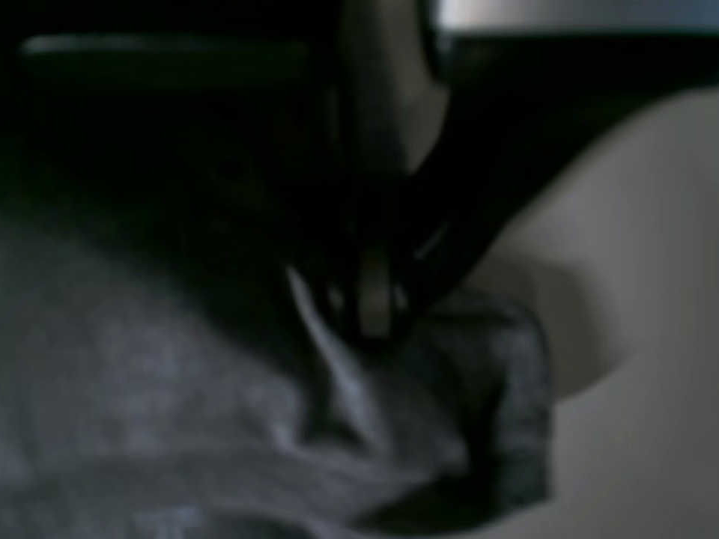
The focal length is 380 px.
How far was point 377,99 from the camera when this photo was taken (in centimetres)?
14.2

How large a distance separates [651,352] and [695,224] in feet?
0.193

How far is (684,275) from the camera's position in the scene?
165 millimetres

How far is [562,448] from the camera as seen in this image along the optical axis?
5.99 inches

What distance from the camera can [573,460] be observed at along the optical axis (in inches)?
6.02

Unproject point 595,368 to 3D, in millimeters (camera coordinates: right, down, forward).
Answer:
(96, 40, 156)

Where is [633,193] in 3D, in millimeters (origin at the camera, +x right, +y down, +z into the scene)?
(115, -32, 161)

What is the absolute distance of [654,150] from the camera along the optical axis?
16.2cm

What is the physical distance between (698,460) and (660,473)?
21 millimetres

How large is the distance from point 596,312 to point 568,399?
1.46 inches

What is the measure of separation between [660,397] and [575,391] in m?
0.041

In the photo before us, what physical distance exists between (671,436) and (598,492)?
0.135 ft

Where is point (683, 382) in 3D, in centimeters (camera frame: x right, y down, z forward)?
(13.8, 4.8, 16.4)

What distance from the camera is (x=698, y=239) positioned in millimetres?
166

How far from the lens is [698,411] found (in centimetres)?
16.6

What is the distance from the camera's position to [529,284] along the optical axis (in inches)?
5.93

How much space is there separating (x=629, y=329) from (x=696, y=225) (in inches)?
2.19

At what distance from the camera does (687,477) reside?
0.540ft
